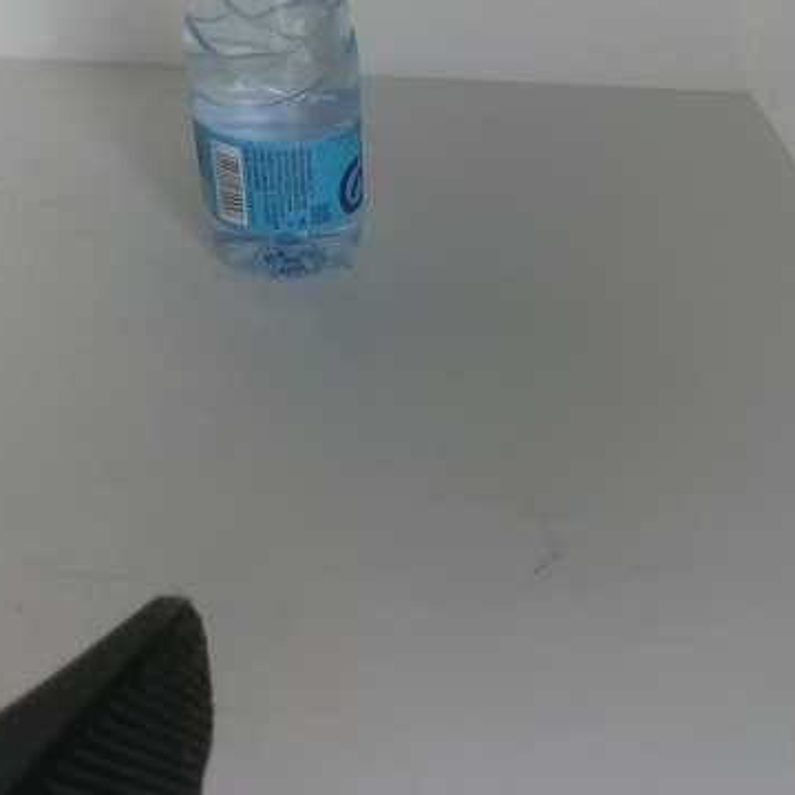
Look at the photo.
[request] The gripper must shift which way to line up with the bottle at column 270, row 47, left or right?
[reply] left
[request] Measured only along the gripper's pointing direction, how far away from the fingertips is the bottle (metres)? Just the number.
[reply] 0.286
[request] Looking at the wrist feed, should the fingers be moved up or down to point at the bottle?
[reply] up
